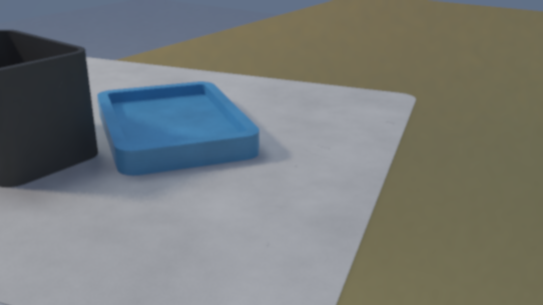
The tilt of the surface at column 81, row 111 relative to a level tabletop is 90°.
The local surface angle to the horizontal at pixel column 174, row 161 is 90°.
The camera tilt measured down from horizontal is 24°.
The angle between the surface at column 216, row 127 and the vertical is 90°.
